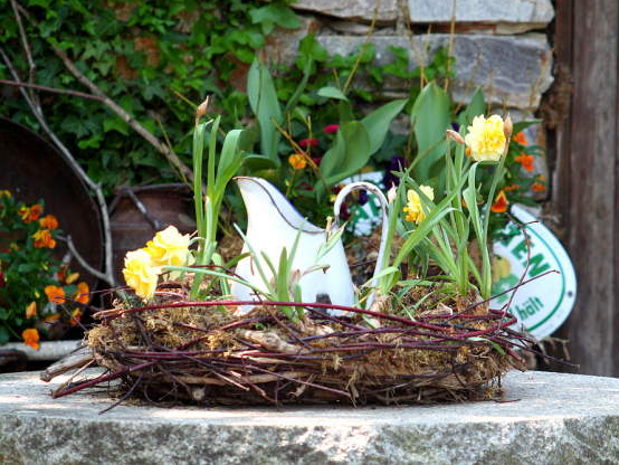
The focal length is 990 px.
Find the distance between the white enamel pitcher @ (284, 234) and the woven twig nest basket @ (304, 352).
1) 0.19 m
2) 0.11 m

1) 0.19 m

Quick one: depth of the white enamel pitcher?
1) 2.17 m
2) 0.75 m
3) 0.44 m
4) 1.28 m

4) 1.28 m

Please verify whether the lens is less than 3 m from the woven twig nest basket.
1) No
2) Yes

2) Yes

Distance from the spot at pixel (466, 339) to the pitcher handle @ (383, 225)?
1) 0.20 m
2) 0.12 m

1) 0.20 m

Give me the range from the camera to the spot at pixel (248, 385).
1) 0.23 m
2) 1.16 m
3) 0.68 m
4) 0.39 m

2) 1.16 m

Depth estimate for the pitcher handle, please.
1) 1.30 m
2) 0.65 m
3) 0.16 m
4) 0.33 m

1) 1.30 m

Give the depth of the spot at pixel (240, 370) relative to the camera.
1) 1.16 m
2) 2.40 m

1) 1.16 m

